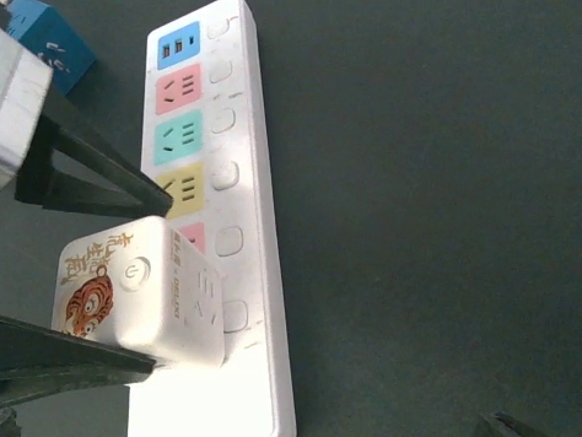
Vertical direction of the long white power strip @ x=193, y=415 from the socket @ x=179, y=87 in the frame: down
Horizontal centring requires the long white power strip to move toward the right.
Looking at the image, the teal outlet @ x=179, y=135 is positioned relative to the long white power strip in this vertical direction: up.
